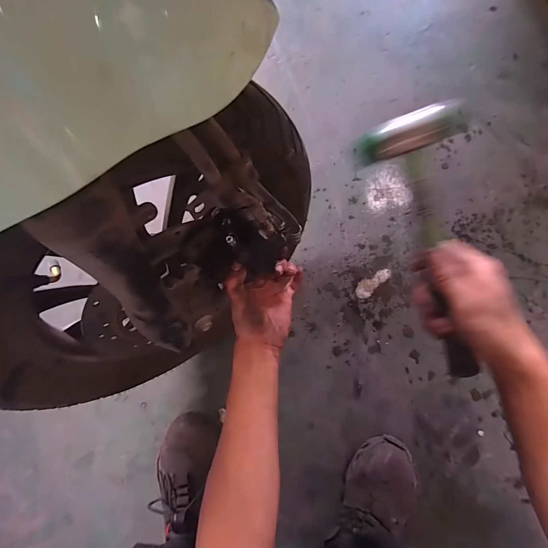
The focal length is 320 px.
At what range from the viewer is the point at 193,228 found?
0.320 m

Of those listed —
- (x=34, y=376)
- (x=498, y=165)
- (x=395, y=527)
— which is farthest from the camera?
(x=498, y=165)

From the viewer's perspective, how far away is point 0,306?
254mm

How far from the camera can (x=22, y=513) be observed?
1.966 feet

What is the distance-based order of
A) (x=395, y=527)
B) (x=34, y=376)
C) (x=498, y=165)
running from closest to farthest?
1. (x=34, y=376)
2. (x=395, y=527)
3. (x=498, y=165)

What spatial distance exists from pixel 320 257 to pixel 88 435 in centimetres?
55.8

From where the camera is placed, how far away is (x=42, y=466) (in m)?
0.607

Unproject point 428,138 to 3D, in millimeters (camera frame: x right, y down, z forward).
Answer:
(143, -125, 292)

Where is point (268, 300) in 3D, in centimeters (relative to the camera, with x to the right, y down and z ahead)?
(-0.8, 3.6, 42.8)

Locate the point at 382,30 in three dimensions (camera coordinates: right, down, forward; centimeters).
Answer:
(21.0, -47.1, 61.0)

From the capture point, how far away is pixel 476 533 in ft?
1.787

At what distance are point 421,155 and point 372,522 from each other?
2.084 ft

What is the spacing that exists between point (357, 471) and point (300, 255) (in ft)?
1.290

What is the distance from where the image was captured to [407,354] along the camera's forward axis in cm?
58.0

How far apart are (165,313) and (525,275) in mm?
611

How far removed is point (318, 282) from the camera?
601mm

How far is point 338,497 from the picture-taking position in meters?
0.570

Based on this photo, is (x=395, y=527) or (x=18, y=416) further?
(x=18, y=416)

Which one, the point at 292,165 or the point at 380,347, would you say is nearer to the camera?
the point at 292,165

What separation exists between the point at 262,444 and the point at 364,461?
0.283 m

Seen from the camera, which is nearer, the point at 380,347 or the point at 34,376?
the point at 34,376

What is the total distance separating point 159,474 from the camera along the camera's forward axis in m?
0.555

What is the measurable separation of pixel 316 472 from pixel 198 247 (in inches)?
19.12
